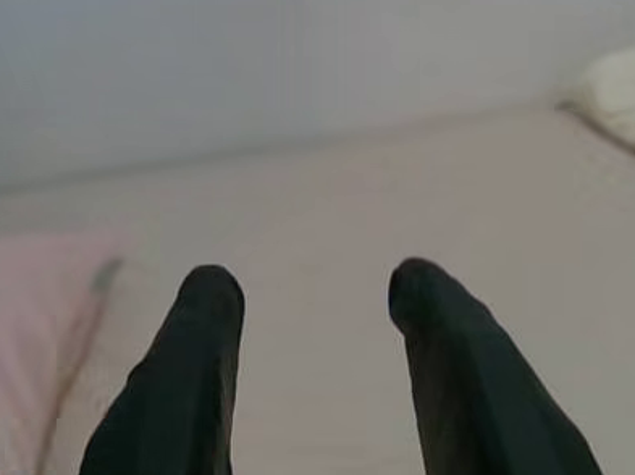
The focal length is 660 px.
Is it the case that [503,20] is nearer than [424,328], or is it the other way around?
[424,328]

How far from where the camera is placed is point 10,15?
0.82 meters

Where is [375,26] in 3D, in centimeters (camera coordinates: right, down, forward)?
(8.2, -29.5, 91.3)

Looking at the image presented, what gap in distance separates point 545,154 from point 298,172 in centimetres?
33.7

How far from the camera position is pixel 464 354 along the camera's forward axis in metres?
0.08

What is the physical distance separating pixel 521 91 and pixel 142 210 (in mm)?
592

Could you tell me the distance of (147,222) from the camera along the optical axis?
842 mm

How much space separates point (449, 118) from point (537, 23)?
18.3 cm

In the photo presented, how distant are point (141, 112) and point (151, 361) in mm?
888

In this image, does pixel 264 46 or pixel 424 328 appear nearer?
pixel 424 328

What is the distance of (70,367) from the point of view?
63.4 centimetres

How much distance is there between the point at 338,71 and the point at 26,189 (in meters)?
0.48

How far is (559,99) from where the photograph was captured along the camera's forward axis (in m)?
1.02

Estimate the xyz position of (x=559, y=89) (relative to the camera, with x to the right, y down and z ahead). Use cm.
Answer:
(36.8, -22.6, 101.7)

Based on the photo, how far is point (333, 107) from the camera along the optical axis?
38.11 inches

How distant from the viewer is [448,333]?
0.09m

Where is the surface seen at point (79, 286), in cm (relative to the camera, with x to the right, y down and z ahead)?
(-24.3, 5.1, 66.8)

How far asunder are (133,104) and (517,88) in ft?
1.88

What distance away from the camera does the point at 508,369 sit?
79 millimetres

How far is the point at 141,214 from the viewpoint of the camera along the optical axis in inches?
33.76

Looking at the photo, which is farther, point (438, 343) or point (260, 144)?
point (260, 144)
